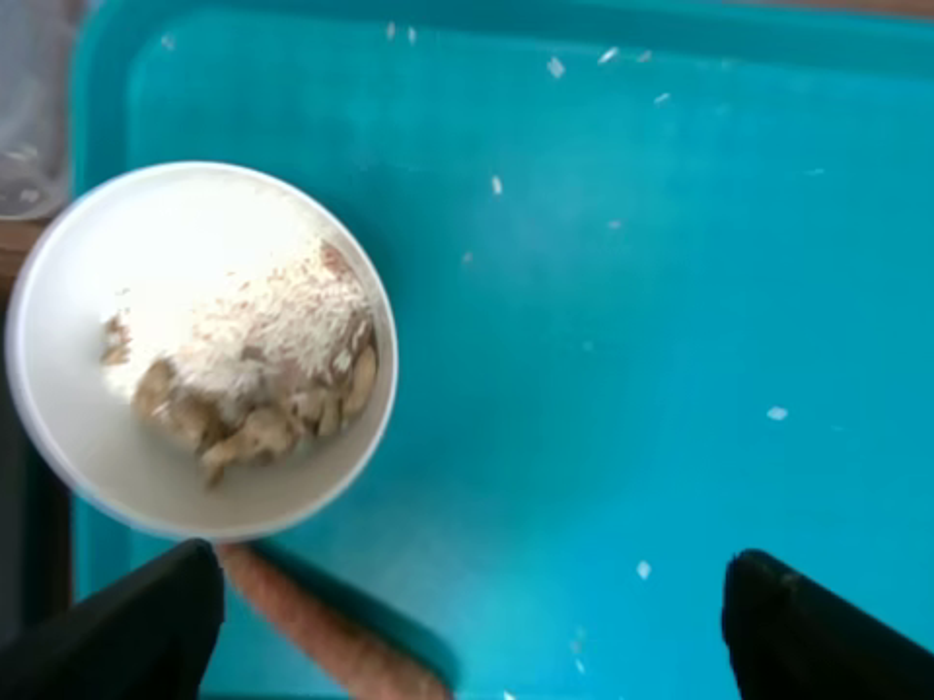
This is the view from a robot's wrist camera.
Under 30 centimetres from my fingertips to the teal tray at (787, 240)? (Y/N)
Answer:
Y
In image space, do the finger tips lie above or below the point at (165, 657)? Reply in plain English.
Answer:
In the picture, the finger tips are above the point at (165, 657).
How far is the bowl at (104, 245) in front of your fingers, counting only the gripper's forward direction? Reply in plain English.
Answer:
The forward offset of the bowl at (104, 245) from the gripper's fingertips along the tool axis is 12.8 centimetres.
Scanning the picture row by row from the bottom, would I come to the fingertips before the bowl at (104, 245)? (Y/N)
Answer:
Y.
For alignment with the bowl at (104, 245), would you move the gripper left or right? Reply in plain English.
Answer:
Relative to my fingers, the bowl at (104, 245) is on my left.
